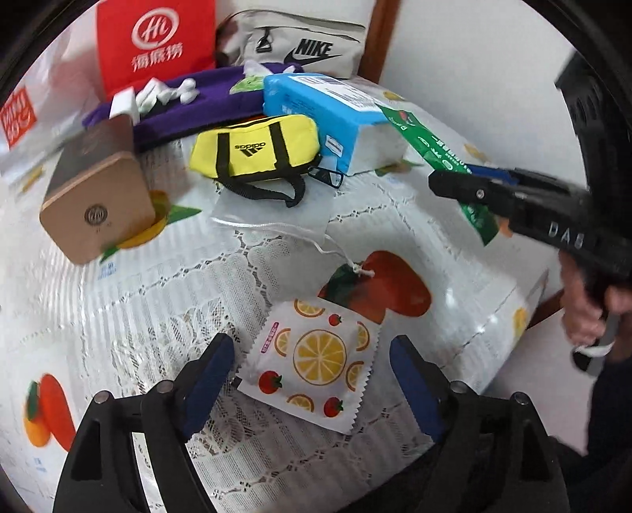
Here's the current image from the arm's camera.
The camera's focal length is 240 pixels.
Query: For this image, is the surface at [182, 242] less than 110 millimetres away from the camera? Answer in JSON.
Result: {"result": false}
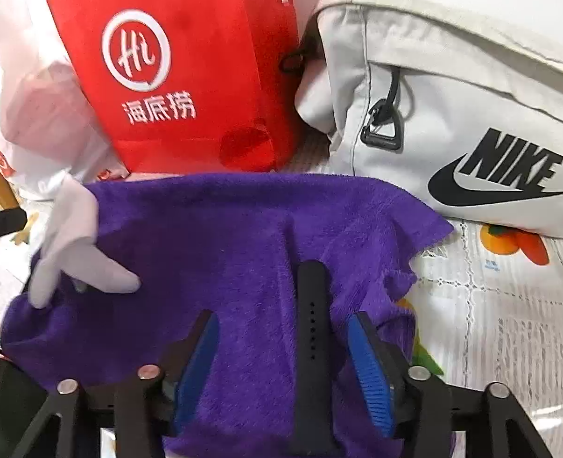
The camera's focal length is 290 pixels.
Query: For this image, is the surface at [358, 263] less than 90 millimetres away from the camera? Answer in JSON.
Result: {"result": false}
